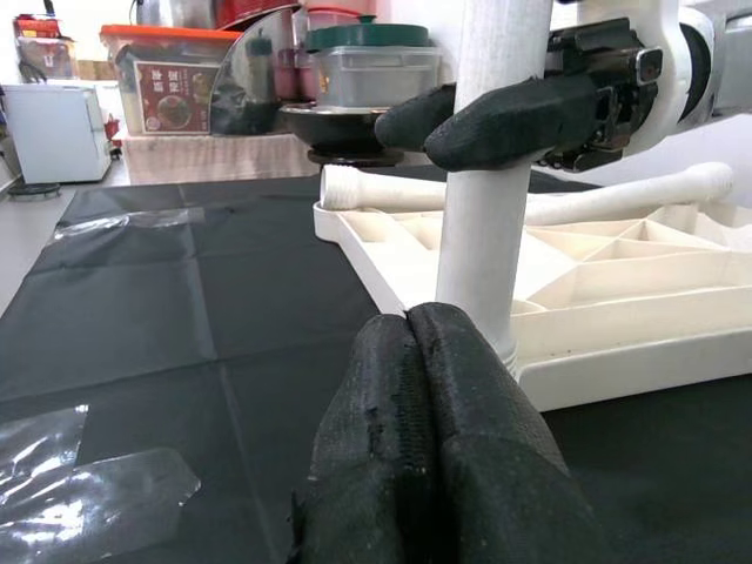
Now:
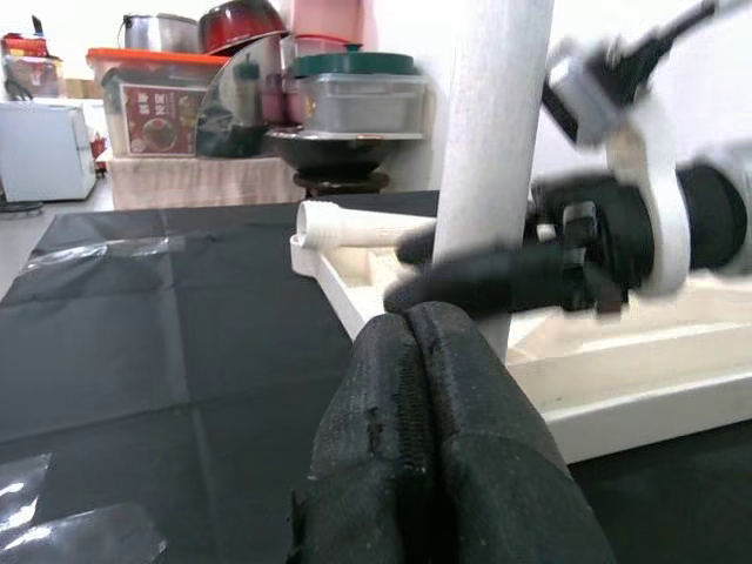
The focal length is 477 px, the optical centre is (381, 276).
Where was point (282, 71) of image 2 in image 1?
[294, 46]
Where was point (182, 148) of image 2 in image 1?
[197, 126]
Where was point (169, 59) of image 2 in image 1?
[182, 35]
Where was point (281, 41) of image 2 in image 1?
[293, 15]
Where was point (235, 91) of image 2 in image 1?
[248, 66]
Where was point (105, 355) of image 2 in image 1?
[132, 317]
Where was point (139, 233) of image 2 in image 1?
[159, 205]
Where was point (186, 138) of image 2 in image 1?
[200, 115]
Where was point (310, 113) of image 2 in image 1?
[324, 88]
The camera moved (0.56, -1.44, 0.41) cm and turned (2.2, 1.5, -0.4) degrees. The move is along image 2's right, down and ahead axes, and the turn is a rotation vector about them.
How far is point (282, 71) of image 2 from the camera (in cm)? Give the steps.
Same point in image 1: (294, 46)
Lens distortion: small
Without the rotation = (294, 46) rotated by (-2.2, -1.5, 0.4) degrees = (284, 66)
Disparity in y = 66 - 71 = -5 px, too small to triangulate
Depth by eye ≈ 133.8 cm
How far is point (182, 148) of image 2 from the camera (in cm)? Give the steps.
Same point in image 1: (197, 126)
Lens distortion: small
Without the rotation = (197, 126) rotated by (-2.2, -1.5, 0.4) degrees = (186, 143)
Disparity in y = 143 - 148 = -5 px, too small to triangulate
Depth by eye ≈ 119.4 cm
